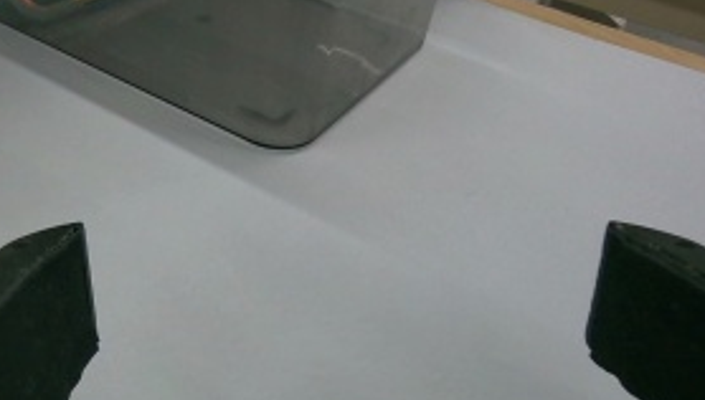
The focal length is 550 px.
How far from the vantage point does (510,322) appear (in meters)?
0.19

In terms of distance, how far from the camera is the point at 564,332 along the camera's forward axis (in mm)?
191

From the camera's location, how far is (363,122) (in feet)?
0.87

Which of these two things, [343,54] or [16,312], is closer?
[16,312]

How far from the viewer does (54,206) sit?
18.8 centimetres

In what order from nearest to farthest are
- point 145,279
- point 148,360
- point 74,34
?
1. point 148,360
2. point 145,279
3. point 74,34

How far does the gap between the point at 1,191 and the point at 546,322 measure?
0.653 feet

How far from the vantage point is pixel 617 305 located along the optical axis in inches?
3.67

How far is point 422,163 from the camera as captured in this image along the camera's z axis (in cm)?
25.1

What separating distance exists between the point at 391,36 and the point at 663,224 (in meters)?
0.15

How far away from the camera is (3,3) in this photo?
0.27m

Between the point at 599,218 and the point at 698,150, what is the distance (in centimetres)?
9.9

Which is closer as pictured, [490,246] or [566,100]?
[490,246]

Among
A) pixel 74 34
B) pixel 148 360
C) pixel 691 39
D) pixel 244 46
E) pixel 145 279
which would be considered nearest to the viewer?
pixel 148 360

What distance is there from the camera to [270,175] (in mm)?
224

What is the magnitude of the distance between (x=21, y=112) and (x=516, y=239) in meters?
0.21

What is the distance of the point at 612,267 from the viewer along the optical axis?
94mm

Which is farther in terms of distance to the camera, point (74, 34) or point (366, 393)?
point (74, 34)

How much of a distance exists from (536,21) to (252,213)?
28.6 centimetres

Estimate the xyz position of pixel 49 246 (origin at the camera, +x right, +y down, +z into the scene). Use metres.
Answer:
(-0.044, 0.007, 0.076)

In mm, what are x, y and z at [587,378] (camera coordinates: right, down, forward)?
(73, 56, 179)

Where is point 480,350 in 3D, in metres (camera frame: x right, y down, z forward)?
(0.040, 0.048, 0.178)

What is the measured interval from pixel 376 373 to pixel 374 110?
0.484 feet
